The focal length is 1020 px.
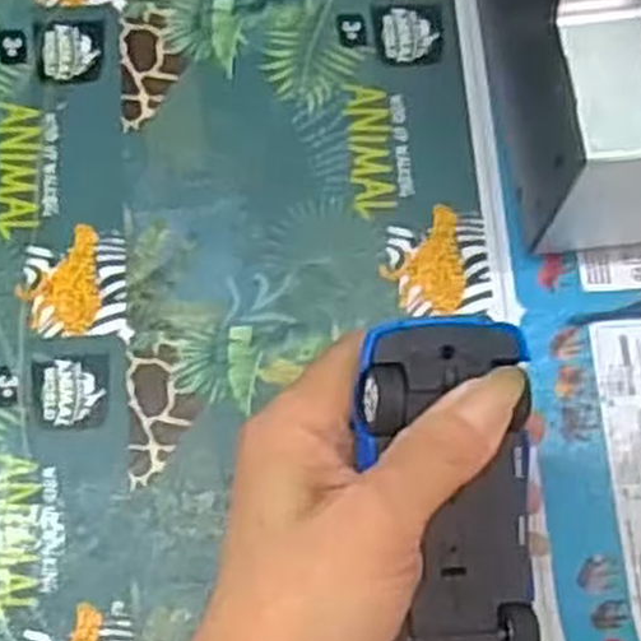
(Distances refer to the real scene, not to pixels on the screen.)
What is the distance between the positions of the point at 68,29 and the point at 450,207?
0.573 feet

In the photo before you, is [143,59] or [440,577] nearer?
[440,577]

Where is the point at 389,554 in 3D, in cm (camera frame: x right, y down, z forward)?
(1.8, 6.3, 27.2)

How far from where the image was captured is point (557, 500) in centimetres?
37.1

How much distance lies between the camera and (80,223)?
0.397 m

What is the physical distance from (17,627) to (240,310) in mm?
141

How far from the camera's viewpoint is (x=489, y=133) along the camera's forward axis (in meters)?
0.418

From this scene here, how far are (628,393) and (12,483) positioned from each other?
231 millimetres

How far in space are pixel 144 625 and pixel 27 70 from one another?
8.98 inches

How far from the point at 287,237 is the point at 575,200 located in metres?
0.110

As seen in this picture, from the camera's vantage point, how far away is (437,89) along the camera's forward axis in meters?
0.426

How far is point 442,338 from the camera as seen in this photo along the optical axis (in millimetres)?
314

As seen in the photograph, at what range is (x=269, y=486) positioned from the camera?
11.45 inches

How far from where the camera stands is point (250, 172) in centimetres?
40.9

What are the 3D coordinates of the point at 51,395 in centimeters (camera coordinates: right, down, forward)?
(-10.0, 2.8, 37.5)

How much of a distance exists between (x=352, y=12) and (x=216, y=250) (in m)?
0.121

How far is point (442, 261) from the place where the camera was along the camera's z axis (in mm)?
399

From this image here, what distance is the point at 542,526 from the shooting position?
0.366 metres

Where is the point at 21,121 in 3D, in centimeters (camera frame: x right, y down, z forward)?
(-12.1, -8.0, 41.1)
